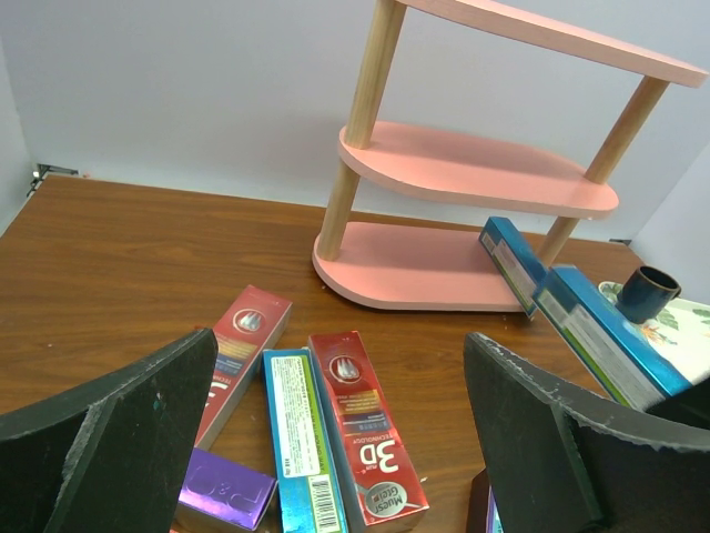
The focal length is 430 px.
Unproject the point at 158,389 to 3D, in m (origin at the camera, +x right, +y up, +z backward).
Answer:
(-0.050, -0.029, -0.104)

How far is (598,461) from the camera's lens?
0.066m

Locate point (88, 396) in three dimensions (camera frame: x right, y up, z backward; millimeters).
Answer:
(-56, -26, -88)

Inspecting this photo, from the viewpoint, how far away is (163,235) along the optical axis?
586mm

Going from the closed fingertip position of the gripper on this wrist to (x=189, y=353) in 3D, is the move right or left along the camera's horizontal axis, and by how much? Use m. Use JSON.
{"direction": "left", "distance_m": 0.042}

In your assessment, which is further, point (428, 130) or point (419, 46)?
point (419, 46)

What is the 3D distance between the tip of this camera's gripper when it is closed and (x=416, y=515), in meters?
0.273

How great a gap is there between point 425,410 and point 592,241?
656mm

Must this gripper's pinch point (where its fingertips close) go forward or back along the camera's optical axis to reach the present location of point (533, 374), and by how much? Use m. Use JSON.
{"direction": "back", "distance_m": 0.047}

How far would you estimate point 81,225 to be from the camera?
56.1 cm

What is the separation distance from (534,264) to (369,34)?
1.265 ft

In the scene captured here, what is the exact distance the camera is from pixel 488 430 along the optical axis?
0.391ft

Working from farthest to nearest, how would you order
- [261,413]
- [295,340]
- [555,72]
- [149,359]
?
[555,72], [295,340], [261,413], [149,359]

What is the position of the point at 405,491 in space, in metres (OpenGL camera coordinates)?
(0.036, -0.183, -0.355)

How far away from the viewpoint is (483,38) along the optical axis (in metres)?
0.644

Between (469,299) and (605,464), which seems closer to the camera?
(605,464)

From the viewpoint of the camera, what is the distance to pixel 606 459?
0.210 ft

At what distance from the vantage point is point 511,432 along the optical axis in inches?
4.01

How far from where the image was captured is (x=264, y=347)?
1.446ft

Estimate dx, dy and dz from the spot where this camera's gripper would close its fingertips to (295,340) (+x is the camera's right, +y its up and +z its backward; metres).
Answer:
(-0.069, -0.057, -0.356)

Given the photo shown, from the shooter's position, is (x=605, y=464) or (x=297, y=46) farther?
(x=297, y=46)

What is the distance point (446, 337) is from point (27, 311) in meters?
0.479

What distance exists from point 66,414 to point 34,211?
61.8 centimetres

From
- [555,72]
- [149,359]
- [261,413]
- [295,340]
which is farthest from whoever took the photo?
[555,72]

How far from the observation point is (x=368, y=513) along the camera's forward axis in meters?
0.335

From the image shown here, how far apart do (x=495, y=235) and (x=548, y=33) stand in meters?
0.357

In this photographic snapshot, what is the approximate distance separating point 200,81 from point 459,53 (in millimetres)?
387
